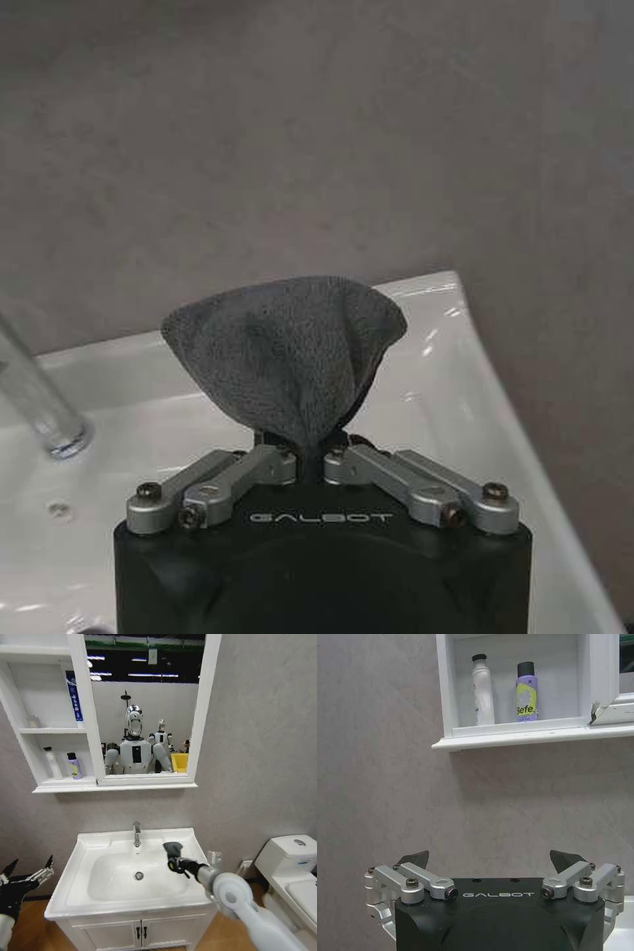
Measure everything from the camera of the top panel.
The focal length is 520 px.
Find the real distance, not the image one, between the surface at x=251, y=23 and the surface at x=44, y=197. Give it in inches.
8.5in

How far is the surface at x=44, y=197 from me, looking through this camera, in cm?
40.8cm

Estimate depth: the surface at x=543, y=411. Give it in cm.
57.2cm

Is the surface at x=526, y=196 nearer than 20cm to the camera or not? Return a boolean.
false

